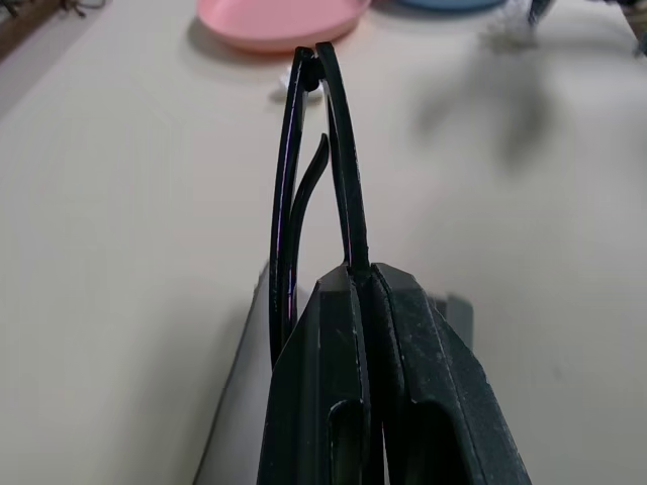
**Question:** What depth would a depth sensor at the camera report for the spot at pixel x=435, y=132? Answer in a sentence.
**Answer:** The z-distance from the camera to the spot at pixel x=435, y=132 is 300 mm.

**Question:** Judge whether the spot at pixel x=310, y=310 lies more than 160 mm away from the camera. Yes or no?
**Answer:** No

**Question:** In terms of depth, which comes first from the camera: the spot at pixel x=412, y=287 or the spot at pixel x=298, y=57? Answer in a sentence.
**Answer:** From the camera's viewpoint, the closer of the spot at pixel x=412, y=287 and the spot at pixel x=298, y=57 is the spot at pixel x=412, y=287.

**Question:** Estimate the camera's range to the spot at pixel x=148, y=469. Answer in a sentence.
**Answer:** The distance between the lens and the spot at pixel x=148, y=469 is 180 mm.

